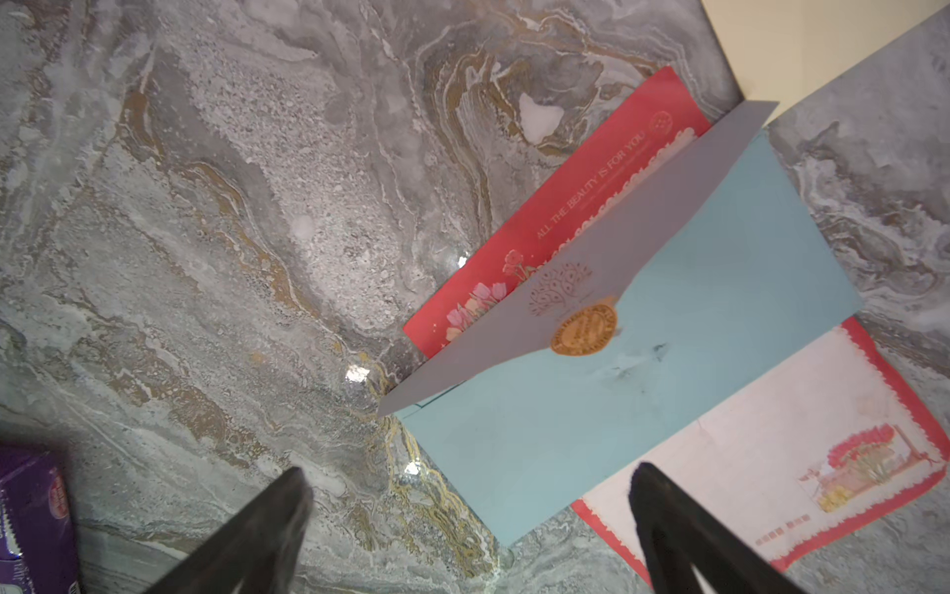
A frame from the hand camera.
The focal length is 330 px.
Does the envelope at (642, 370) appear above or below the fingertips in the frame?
above
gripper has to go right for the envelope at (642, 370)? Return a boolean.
true
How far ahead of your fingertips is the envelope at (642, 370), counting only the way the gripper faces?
~3.1 in
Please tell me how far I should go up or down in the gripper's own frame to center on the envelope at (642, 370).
1.0 in down
